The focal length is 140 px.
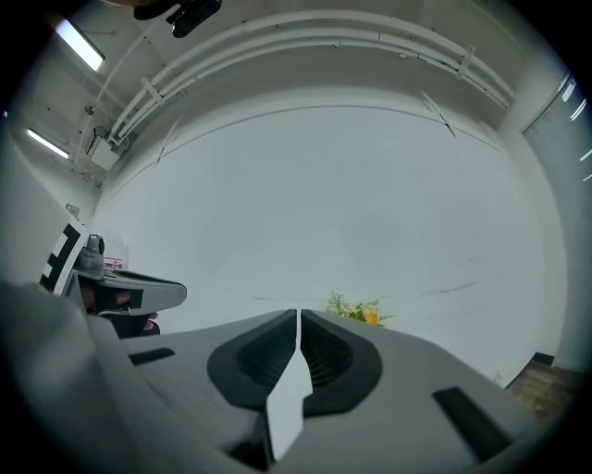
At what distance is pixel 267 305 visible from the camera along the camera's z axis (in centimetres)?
48.7

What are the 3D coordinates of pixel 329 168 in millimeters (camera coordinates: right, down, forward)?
(150, -318, 582)

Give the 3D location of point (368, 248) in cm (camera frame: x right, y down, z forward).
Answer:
(26.3, 3.4, 47.6)

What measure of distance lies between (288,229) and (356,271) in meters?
0.301

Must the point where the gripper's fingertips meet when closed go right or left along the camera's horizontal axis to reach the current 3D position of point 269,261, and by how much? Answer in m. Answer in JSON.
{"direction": "left", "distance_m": 0.096}

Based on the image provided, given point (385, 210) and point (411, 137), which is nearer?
point (385, 210)

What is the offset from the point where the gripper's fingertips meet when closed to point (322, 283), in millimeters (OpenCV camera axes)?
(98, 104, 369)

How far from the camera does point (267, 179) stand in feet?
2.042

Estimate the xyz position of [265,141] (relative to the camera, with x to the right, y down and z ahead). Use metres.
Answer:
(-0.175, -0.562, 0.693)

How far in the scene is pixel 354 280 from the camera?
45.9cm

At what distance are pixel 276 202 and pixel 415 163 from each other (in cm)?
72.2

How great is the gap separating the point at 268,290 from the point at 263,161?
616 millimetres

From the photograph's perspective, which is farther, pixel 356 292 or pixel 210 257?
pixel 210 257

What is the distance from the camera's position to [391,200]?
50.2 cm

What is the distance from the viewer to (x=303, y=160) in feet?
2.019

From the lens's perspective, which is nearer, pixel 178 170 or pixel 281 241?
pixel 281 241

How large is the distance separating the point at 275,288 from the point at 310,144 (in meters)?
0.697

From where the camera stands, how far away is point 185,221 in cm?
65.7

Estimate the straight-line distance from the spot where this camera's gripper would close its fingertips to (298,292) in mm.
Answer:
399

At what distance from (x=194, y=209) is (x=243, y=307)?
0.584 m

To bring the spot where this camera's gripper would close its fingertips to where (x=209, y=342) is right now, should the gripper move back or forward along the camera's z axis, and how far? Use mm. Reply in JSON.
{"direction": "back", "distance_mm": 54}

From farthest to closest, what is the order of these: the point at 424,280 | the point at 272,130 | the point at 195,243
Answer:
the point at 272,130 → the point at 195,243 → the point at 424,280

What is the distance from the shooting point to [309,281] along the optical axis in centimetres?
48.4

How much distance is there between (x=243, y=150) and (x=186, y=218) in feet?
1.676

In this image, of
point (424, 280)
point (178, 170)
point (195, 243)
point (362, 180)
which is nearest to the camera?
point (424, 280)

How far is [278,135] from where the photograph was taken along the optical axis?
2.257 feet

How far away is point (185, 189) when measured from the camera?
0.724 meters
